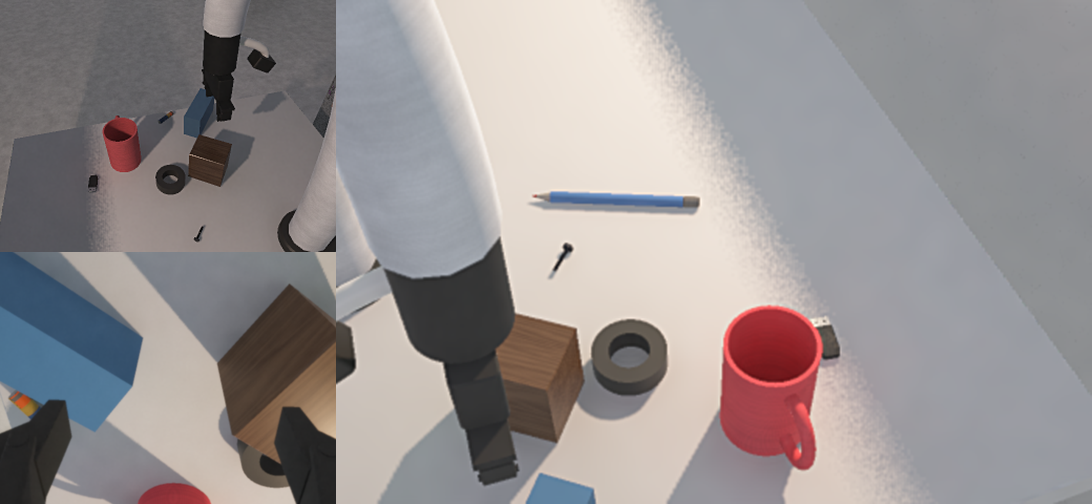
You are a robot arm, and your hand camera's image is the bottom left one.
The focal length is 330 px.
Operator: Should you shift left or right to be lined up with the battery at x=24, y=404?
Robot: left
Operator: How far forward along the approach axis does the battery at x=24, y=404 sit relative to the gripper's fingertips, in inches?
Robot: 3.9
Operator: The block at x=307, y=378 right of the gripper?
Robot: yes
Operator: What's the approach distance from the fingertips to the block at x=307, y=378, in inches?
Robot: 1.5
